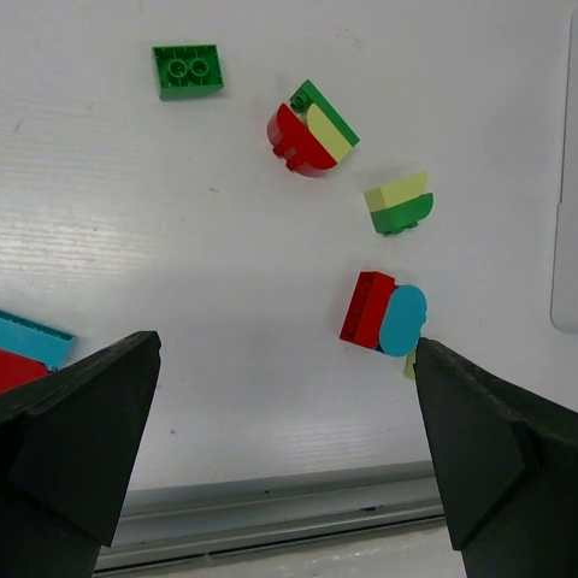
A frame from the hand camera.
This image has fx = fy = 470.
Side to side, the width of the green lego at pixel (187, 69) is about 0.047 m.
Seen from the camera, the green lego at pixel (187, 69) lies at a depth of 0.356 m.
